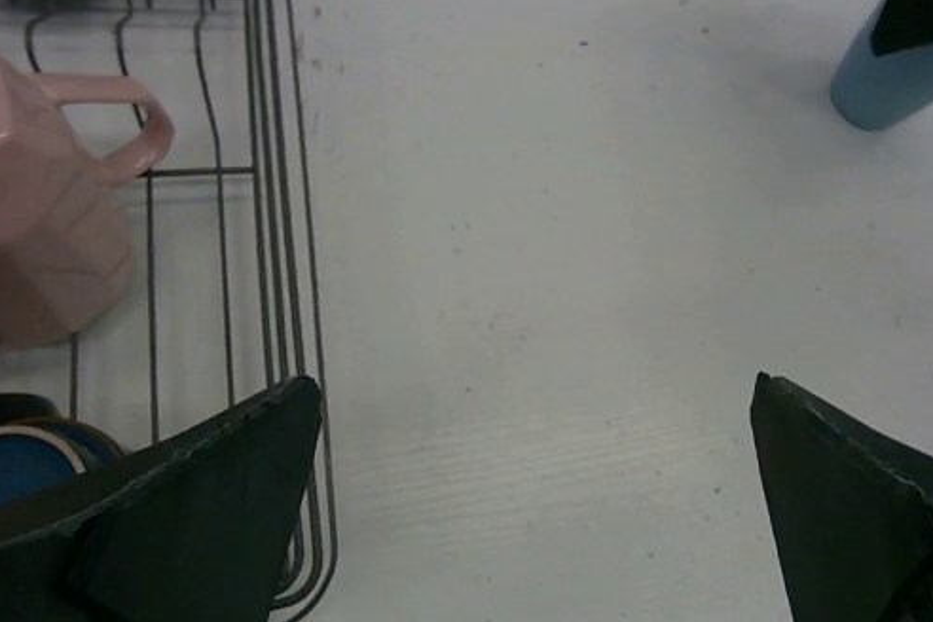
To put the light blue cup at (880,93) at the image centre by sliding the object itself, should it move right or left?
(A) right
(B) left
Answer: (B)
Once the image is turned upside down by a half-turn rotation, is the pink mug on the right or left of the light blue cup?
(A) right
(B) left
Answer: (A)
If both were the same real size, which would look bigger in the photo: the pink mug or the light blue cup?
(A) the pink mug
(B) the light blue cup
Answer: (A)
To push the pink mug aside, should the gripper travel along the left or right part of the frame?
(A) left
(B) right
Answer: (A)
To make the light blue cup as far from the camera as the pink mug, which way would the light blue cup need to move, toward the camera or away from the camera?
(A) away from the camera
(B) toward the camera
Answer: (B)
